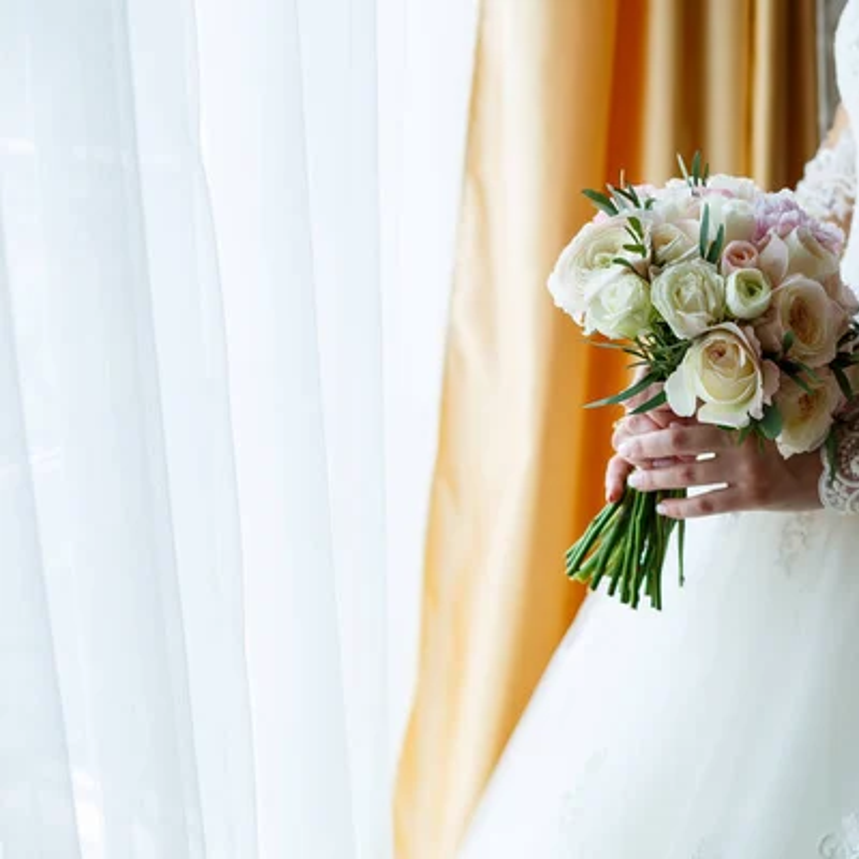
Input: Would the bridal bouquet go between two walls 0.18 m apart? Return a boolean.
Output: False
Input: how long is the bridal bouquet
(in m) Just the number.
Output: 0.34
